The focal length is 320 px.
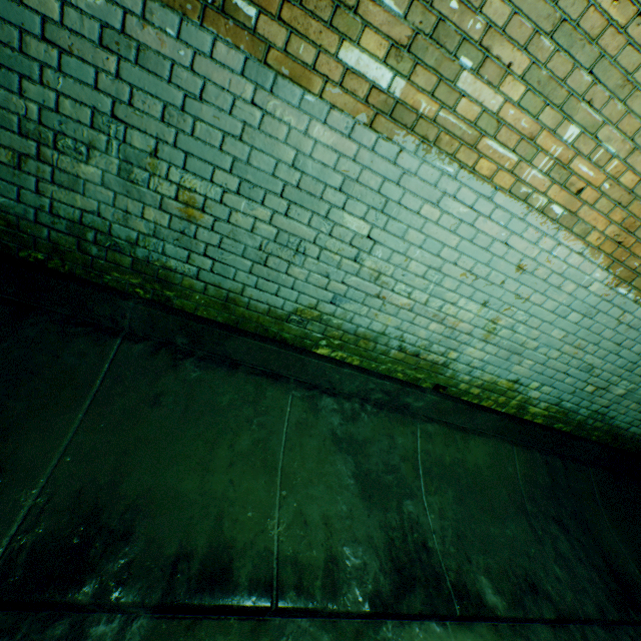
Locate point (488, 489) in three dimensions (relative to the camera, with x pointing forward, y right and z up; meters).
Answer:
(2.95, 1.54, -1.55)

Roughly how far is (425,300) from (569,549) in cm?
272

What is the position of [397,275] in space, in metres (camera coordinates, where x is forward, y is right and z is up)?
(2.35, 0.56, 0.33)

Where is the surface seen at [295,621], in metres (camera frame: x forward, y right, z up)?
(1.74, -0.13, -1.64)

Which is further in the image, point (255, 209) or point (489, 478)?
point (489, 478)

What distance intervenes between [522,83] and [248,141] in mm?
1525

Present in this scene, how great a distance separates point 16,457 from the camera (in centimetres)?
163

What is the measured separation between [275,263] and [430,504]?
2247 millimetres

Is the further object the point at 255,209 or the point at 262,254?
the point at 262,254

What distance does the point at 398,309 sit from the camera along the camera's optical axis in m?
2.51

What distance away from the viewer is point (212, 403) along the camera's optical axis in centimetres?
224

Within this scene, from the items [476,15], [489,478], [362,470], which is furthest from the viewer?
[489,478]

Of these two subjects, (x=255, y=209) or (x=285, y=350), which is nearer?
(x=255, y=209)

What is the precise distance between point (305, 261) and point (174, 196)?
89 centimetres

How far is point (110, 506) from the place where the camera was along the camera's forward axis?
65.4 inches

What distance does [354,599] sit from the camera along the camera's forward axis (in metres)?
1.84

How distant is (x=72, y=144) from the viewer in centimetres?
171

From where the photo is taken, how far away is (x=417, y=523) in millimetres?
2406

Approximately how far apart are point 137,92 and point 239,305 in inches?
51.8

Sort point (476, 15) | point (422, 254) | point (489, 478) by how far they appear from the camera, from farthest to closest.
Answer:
point (489, 478) > point (422, 254) > point (476, 15)

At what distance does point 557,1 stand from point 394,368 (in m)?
2.40

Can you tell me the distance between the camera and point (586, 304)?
8.80 feet

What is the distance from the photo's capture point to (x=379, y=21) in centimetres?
155
